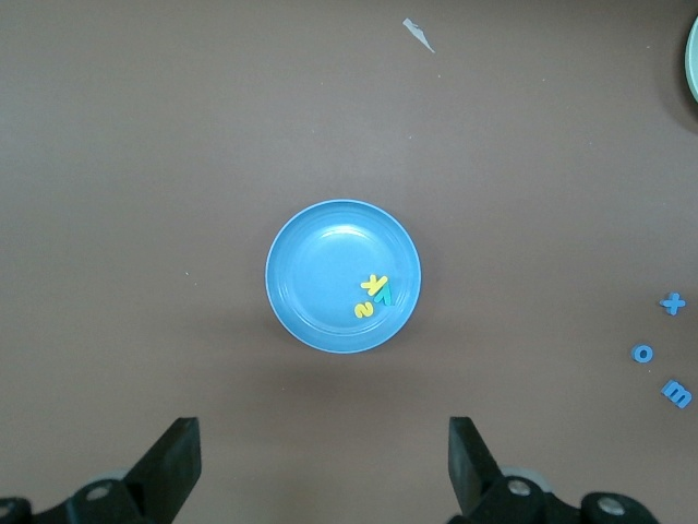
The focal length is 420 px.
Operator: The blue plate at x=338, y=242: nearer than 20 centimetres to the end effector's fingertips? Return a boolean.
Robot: false
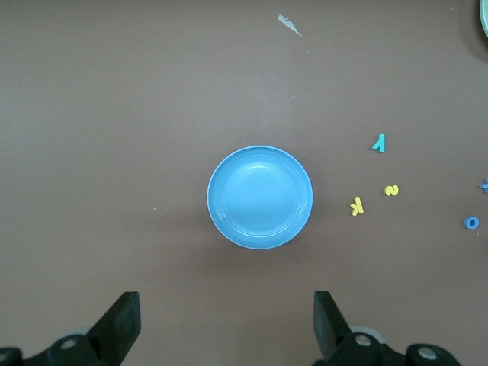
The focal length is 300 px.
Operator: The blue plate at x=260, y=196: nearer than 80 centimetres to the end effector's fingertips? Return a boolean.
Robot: true
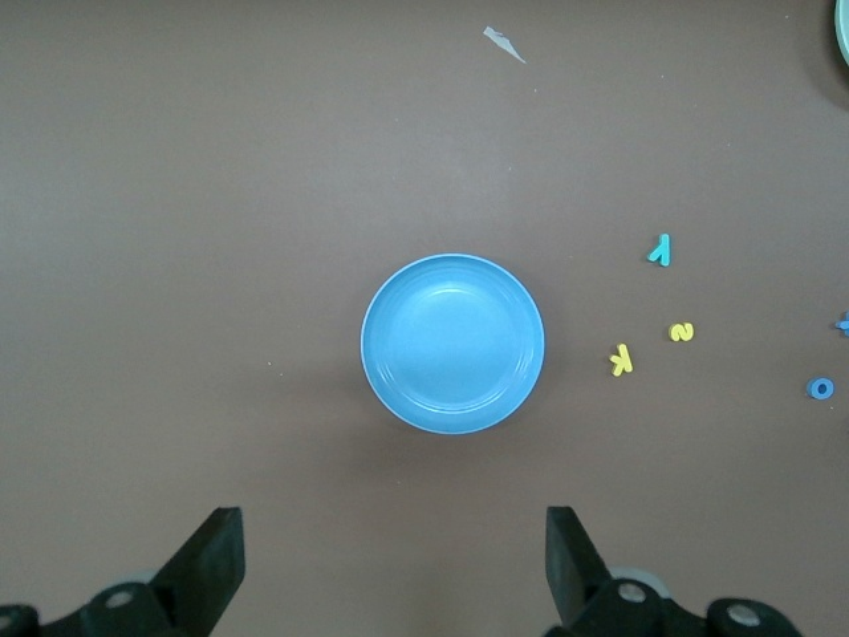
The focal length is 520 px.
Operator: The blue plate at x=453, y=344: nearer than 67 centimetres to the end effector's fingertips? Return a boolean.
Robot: true
